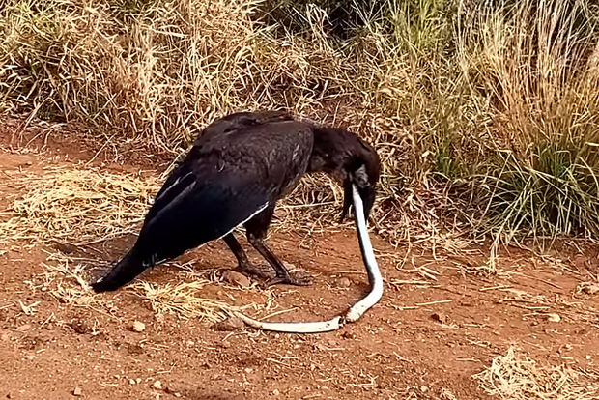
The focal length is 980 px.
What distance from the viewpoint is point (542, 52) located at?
193 inches

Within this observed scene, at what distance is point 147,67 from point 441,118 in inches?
69.2

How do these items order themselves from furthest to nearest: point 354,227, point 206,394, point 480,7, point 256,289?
point 480,7 > point 354,227 > point 256,289 > point 206,394

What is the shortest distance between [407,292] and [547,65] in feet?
5.07

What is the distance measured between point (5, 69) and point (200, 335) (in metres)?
3.06

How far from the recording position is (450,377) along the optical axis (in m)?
3.34

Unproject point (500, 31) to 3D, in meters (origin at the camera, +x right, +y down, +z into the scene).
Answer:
(1.07, -0.89, 5.17)

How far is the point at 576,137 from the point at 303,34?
228 cm

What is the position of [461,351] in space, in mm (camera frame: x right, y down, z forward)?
(585, 546, 3531)

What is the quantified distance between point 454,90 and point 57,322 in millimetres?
2419

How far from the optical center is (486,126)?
4.87 metres

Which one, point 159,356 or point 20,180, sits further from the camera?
point 20,180

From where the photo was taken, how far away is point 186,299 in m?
3.78

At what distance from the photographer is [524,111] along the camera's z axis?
15.7 ft

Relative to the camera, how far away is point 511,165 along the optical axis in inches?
183

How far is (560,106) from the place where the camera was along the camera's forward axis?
466cm

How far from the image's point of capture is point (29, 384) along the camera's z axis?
10.5 ft

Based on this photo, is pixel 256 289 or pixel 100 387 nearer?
pixel 100 387

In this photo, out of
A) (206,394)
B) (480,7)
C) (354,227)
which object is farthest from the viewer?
(480,7)

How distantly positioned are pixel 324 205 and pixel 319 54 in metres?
1.49

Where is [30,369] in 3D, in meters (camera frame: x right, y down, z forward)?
(-0.90, 0.57, 3.28)

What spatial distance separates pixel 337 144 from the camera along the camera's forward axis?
4.04 m
